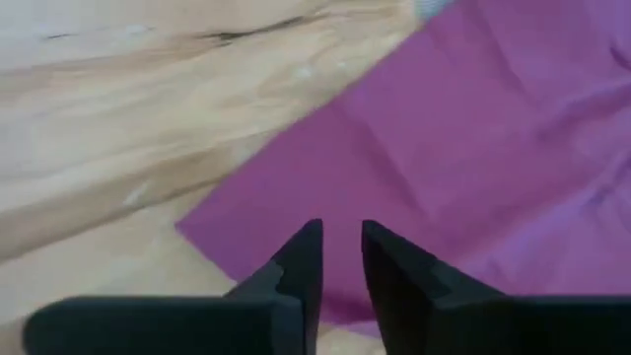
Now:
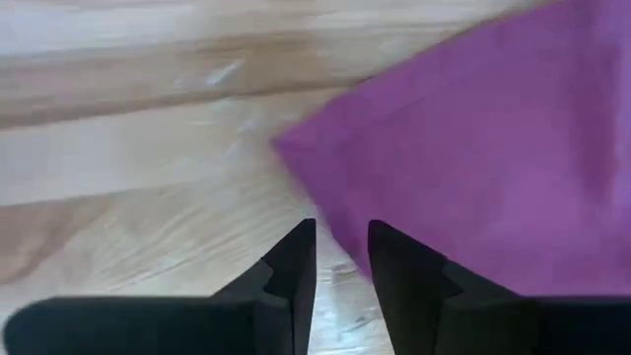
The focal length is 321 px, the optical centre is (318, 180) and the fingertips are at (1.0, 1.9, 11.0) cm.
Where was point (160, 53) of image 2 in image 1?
[91, 192]
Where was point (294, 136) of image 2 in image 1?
[195, 216]
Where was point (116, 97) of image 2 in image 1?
[65, 226]
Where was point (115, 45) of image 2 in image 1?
[61, 194]
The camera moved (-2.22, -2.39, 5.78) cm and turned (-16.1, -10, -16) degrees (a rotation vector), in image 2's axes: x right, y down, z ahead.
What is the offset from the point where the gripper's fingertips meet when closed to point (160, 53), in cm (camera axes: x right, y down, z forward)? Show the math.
Same point in image 1: (91, 192)
Lens distortion: small, but the point shifts too little to triangulate reliably
Estimated depth ≈ 9.2 cm
Right of the camera = (x - centre x) · depth / focal length = (160 - 318) · 9.2 / 321 = -4.5 cm
Down from the camera = (y - centre y) · depth / focal length = (53 - 180) · 9.2 / 321 = -3.6 cm
From the fingertips = (right, down, depth) - fingertips = (-4.5, -3.6, 9.2) - (1.0, 1.9, 11.0) = (-5.5, -5.5, -1.8) cm
Is that point where the fingertips would close? no
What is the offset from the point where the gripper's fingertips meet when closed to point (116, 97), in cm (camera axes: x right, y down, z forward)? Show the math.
Same point in image 1: (65, 226)
Lens distortion: small, but the point shifts too little to triangulate reliably
Estimated depth ≈ 9.5 cm
Right of the camera = (x - centre x) · depth / focal length = (116 - 318) · 9.5 / 321 = -6.0 cm
Down from the camera = (y - centre y) · depth / focal length = (97 - 180) · 9.5 / 321 = -2.5 cm
From the fingertips = (right, down, depth) - fingertips = (-6.0, -2.5, 9.5) - (1.0, 1.9, 11.0) = (-7.0, -4.4, -1.5) cm
Is that point where the fingertips would close? no
